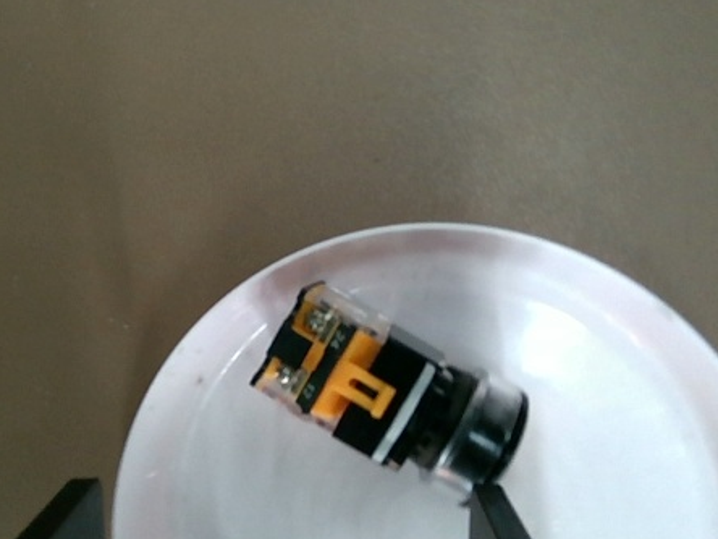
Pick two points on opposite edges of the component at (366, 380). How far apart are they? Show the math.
True size ≈ 6.4 cm
Endpoints: (279, 332), (508, 460)
Apparent size = √((508 − 279)² + (460 − 332)²) = 262 px
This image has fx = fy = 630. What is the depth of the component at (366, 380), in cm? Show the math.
Depth = focal length × true size / apparent size = 630 × 6.4 / 262 = 15.4 cm
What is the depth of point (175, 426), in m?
0.19
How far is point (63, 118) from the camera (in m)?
0.20
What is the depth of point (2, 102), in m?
0.20
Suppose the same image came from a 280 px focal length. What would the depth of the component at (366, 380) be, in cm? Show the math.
Depth = focal length × true size / apparent size = 280 × 6.4 / 262 = 6.8 cm
